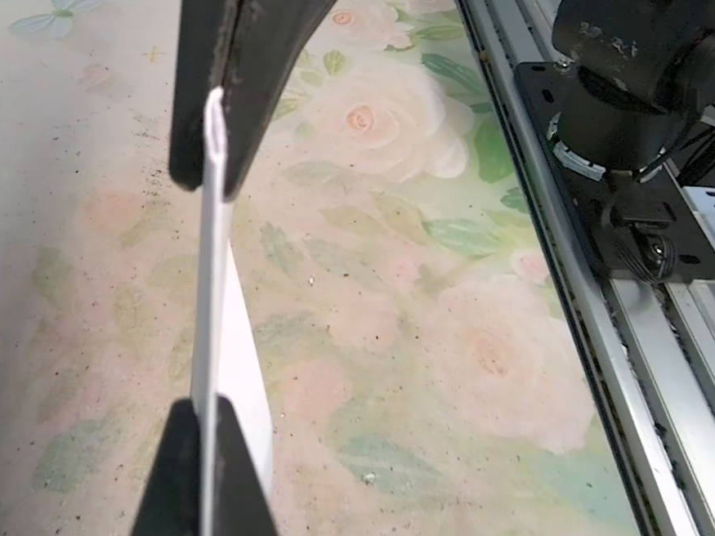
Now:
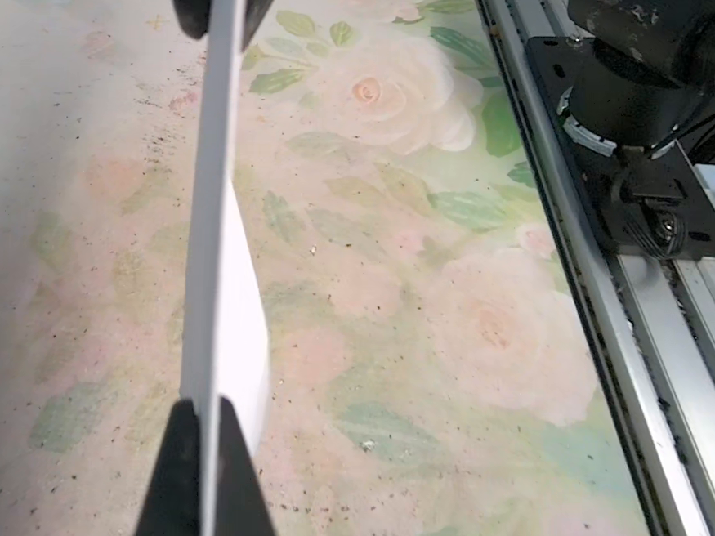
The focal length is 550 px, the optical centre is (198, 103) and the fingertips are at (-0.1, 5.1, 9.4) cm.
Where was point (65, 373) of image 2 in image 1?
[68, 411]
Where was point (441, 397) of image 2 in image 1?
[441, 427]
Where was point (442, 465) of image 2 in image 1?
[443, 496]
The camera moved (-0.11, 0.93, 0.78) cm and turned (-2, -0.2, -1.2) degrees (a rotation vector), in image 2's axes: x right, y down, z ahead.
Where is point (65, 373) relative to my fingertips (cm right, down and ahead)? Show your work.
Same point in image 1: (68, 411)
Lens distortion: small, but non-square pixels can throw off triangulation
Depth ≈ 32.6 cm
Right of the camera ≈ -7.8 cm
Down from the camera ≈ 14.9 cm
Offset = (right, down, depth) − fingertips = (-7.8, 14.9, 32.6) − (-0.1, 5.1, 9.4) = (-7.7, 9.8, 23.2) cm
Between the fingers? no
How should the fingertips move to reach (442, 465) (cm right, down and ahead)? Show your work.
Same point in image 1: (443, 496)
Lens distortion: small, but non-square pixels can throw off triangulation
Depth ≈ 27.5 cm
Right of the camera ≈ 12.3 cm
Down from the camera ≈ 16.8 cm
Offset = (right, down, depth) − fingertips = (12.3, 16.8, 27.5) − (-0.1, 5.1, 9.4) = (12.4, 11.7, 18.1) cm
Between the fingers? no
